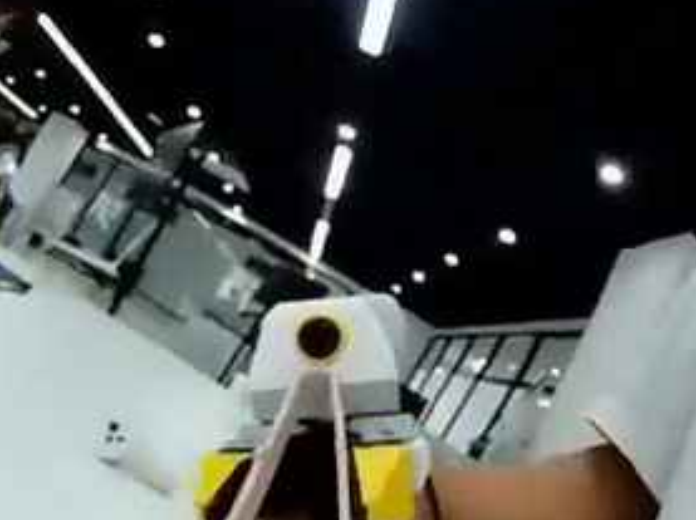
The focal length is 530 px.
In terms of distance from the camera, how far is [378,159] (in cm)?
451.3

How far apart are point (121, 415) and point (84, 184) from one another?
207.32 inches

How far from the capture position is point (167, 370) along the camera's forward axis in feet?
4.74

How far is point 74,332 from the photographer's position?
1168 millimetres

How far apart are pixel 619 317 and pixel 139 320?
13.476ft

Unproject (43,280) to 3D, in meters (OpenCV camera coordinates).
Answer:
(-1.022, 0.043, 1.600)

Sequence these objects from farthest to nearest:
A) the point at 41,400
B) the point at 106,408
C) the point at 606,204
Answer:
the point at 606,204, the point at 106,408, the point at 41,400

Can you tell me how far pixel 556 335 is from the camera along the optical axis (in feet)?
15.34

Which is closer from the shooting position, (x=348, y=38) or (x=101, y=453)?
(x=101, y=453)

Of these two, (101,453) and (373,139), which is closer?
(101,453)

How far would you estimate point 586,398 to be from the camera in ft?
8.77

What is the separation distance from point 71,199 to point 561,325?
5.21 metres

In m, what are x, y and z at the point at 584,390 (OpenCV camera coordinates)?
(1.366, 0.677, 2.759)

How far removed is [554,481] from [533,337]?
4.88 metres

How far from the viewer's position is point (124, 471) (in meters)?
0.60

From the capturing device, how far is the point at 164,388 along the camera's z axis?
3.983 ft

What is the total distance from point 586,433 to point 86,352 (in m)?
2.37

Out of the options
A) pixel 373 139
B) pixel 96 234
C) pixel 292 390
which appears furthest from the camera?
pixel 96 234

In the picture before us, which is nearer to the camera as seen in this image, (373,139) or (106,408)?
(106,408)

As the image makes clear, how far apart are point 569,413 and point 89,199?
503.9 cm

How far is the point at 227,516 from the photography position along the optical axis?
0.14 metres

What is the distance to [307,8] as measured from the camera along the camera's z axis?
10.584 feet

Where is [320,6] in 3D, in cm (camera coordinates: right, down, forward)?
(-11.2, -163.1, 314.9)
